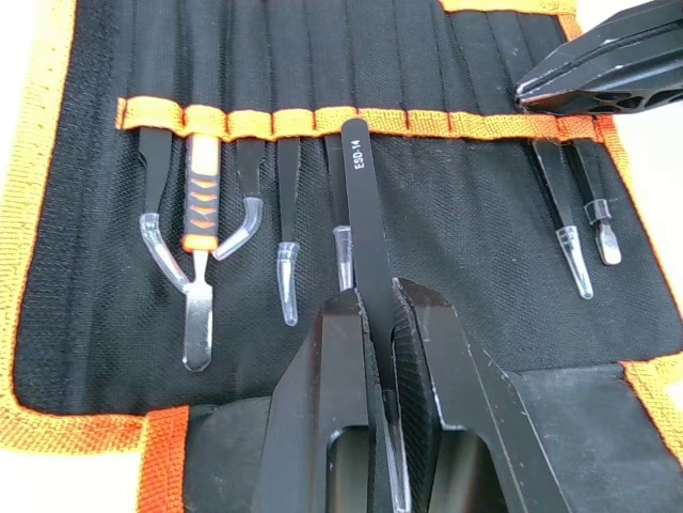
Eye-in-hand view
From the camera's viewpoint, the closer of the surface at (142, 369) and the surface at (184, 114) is the surface at (142, 369).
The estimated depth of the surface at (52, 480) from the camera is 105 millimeters.
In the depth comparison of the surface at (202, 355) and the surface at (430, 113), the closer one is the surface at (202, 355).
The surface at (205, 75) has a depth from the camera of 147 millimeters.
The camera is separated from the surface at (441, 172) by 154 millimeters.
